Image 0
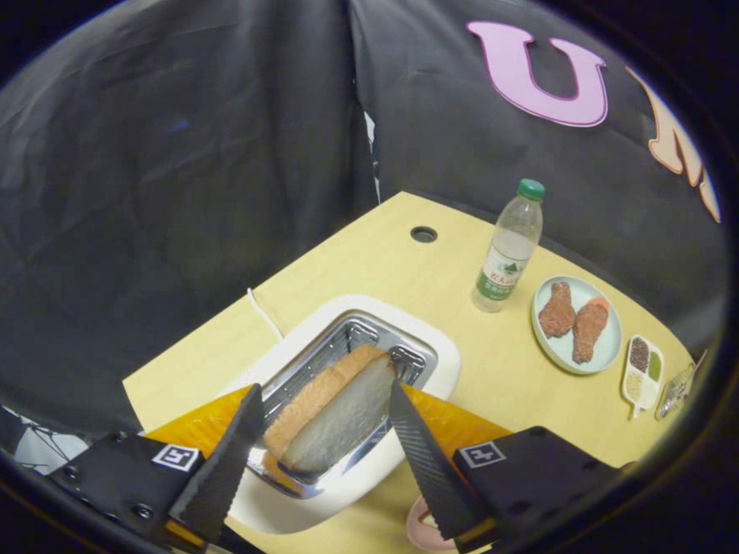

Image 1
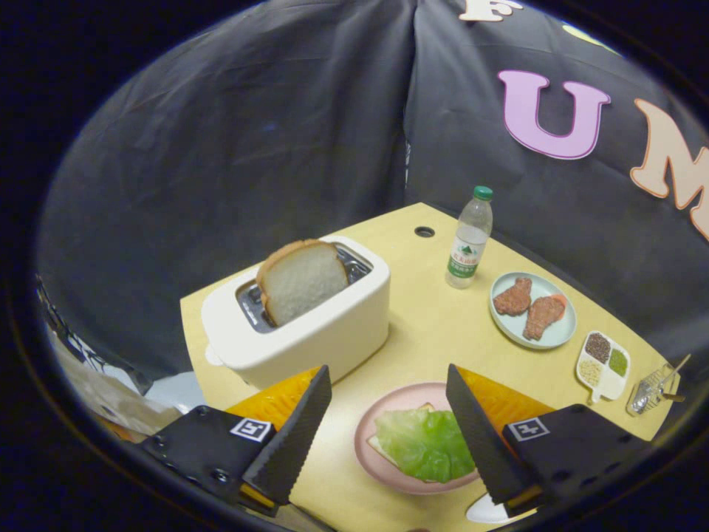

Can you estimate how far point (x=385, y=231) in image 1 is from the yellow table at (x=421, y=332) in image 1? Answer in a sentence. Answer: That's roughly 33.9 cm.
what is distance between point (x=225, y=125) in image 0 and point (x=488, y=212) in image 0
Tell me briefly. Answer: Looks like 61.4 cm.
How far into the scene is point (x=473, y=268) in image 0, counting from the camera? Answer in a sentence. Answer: It's roughly 46.0 cm from the lens.
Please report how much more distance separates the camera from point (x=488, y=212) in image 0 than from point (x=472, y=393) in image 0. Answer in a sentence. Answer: Point (x=488, y=212) in image 0 is farther by 31.3 cm.
